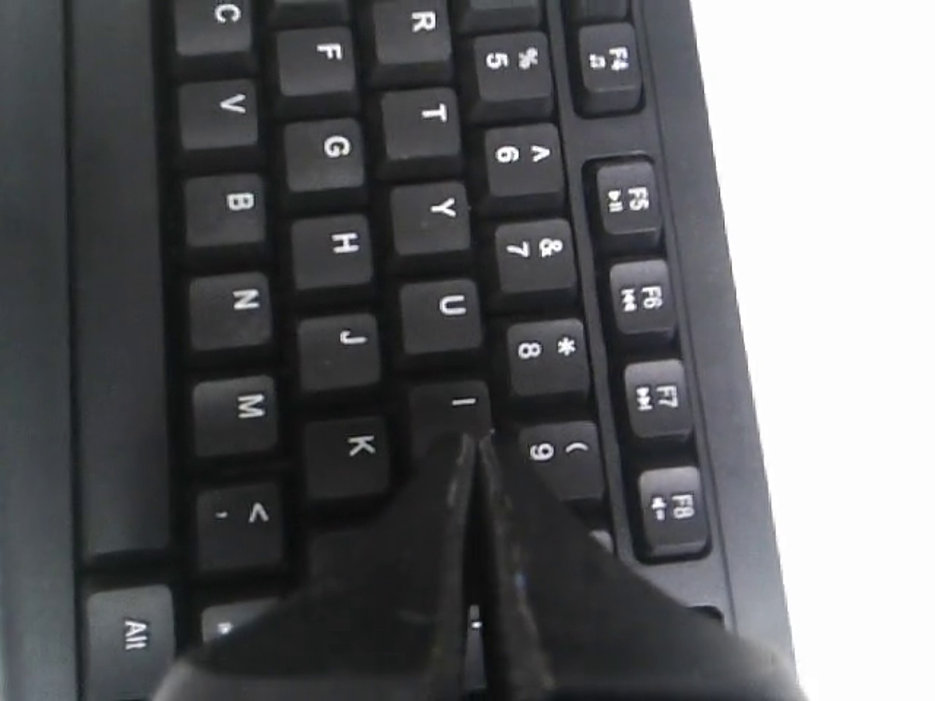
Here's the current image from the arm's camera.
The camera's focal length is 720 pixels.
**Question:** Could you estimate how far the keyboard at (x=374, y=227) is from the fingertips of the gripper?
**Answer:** 57 millimeters

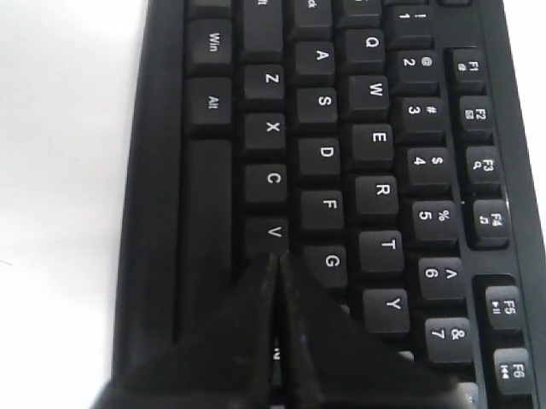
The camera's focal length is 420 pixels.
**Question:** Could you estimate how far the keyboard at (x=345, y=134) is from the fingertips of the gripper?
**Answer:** 65 millimeters

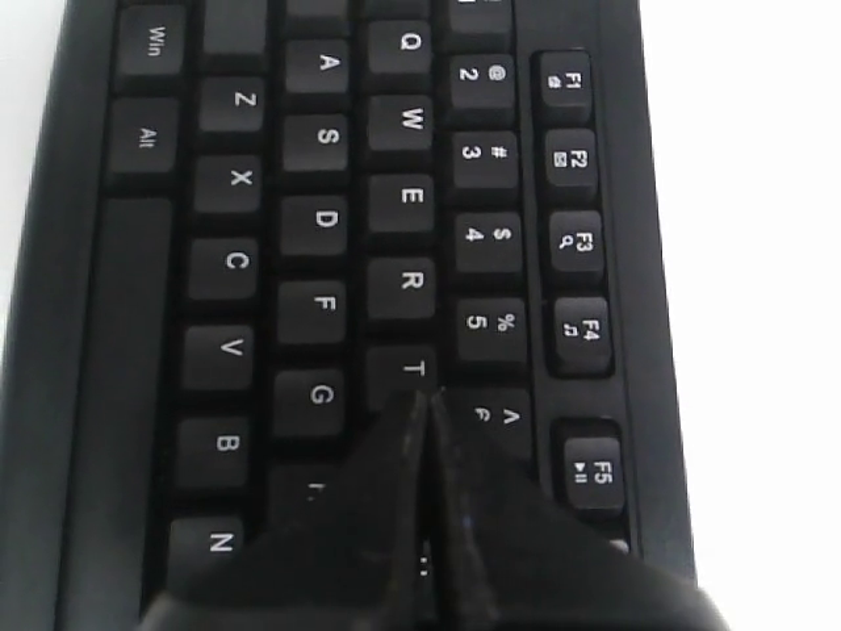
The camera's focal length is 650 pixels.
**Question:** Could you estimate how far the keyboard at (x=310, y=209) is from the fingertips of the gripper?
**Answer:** 61 millimeters

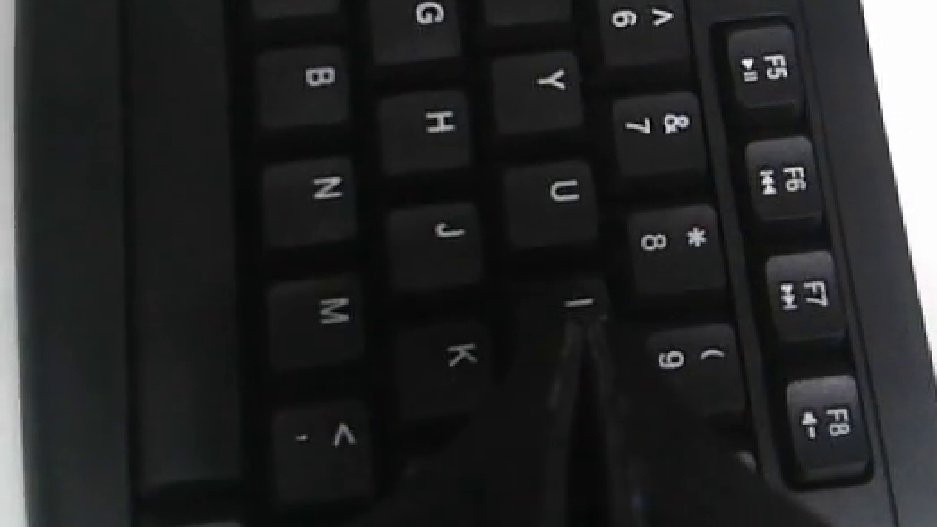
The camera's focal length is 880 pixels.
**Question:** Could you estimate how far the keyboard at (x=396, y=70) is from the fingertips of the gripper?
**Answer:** 65 millimeters

